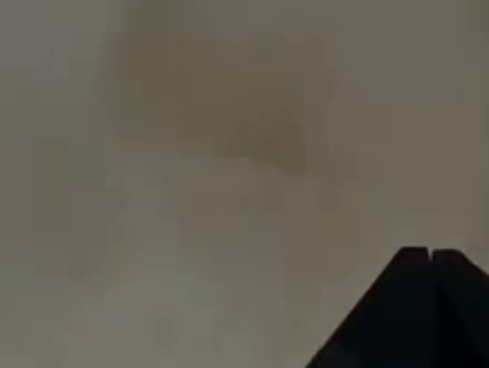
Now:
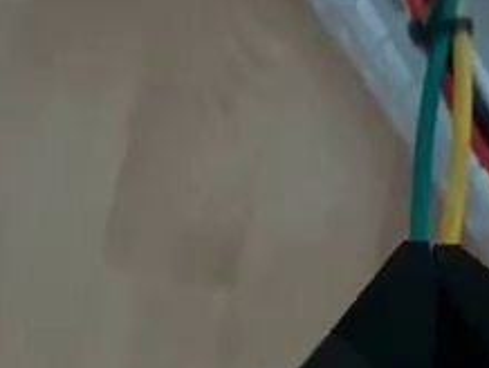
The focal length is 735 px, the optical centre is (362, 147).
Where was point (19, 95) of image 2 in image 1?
out of view
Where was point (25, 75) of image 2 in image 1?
out of view
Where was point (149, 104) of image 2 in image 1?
out of view
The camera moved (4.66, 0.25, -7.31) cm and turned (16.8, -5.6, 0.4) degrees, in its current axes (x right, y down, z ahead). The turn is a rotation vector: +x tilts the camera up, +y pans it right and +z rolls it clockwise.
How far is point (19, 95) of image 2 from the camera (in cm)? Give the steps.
Same point in image 1: out of view, so can't triangulate
Estimated depth ≈ 23.2 cm
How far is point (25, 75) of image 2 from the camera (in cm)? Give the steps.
Same point in image 1: out of view, so can't triangulate
Estimated depth ≈ 23.4 cm
